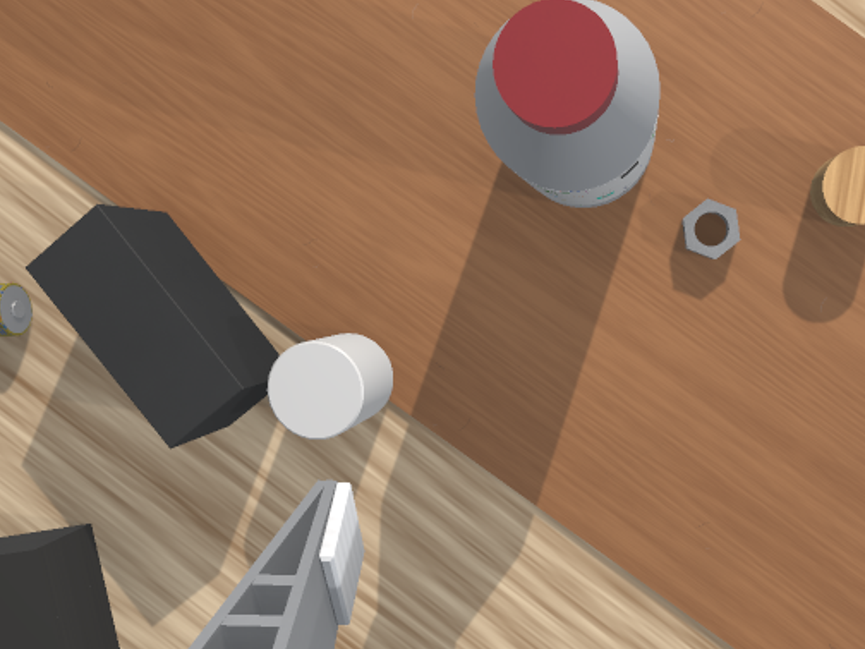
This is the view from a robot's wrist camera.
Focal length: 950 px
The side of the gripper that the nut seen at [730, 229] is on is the right.
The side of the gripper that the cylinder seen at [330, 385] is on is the left.
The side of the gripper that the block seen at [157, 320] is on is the left.
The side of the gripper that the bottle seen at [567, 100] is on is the left.
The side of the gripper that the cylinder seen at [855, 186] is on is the right.
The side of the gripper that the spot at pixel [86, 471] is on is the left.
